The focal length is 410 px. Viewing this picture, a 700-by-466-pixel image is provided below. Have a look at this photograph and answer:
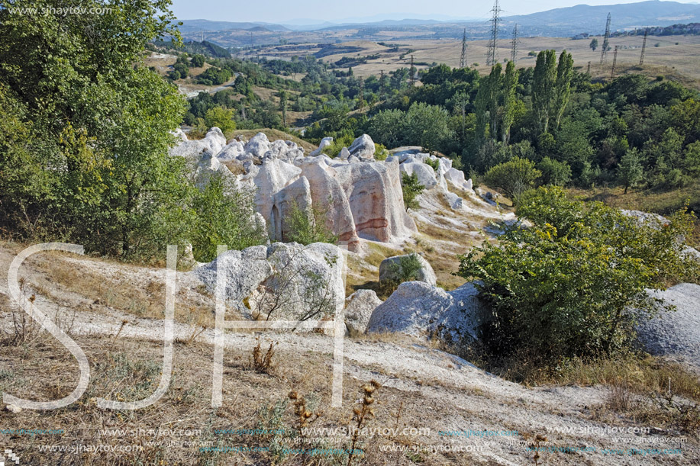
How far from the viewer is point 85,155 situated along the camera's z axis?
1176 centimetres

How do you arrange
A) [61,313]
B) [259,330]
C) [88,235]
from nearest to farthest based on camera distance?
[61,313] < [259,330] < [88,235]

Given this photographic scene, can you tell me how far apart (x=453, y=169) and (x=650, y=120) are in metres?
30.7

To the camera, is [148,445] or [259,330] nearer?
[148,445]

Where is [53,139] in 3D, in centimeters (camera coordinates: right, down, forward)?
(-888, -281, 1237)

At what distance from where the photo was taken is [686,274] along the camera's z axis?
43.8 ft

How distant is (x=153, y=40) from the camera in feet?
47.3

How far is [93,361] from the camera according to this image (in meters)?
5.58

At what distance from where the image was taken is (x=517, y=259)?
11562mm

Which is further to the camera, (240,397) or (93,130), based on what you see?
(93,130)

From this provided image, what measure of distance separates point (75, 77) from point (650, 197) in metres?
51.0

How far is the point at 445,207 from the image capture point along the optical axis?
42281 mm

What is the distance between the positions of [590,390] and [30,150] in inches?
600

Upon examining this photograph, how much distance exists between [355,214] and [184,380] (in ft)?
83.7

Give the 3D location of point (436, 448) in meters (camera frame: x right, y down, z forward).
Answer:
(1.09, 2.72, 5.21)

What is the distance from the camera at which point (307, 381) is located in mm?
6602

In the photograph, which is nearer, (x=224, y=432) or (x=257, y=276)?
(x=224, y=432)

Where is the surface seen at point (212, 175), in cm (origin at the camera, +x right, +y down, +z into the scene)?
(-660, -275, 1986)

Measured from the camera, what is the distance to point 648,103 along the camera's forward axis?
2594 inches

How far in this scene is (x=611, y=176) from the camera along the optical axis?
5416cm

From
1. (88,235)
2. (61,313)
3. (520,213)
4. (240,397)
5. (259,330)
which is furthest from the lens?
(520,213)

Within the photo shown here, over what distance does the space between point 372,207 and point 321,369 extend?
2376cm

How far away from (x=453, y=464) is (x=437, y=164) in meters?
46.9
